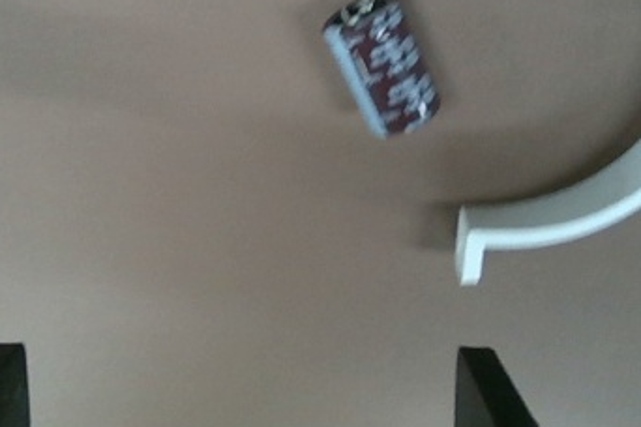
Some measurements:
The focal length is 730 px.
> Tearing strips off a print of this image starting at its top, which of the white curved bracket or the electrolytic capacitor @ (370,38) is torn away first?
The electrolytic capacitor.
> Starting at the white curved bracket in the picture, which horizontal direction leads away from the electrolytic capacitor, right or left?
Right.
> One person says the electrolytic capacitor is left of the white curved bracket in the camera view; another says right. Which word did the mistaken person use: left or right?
Right.
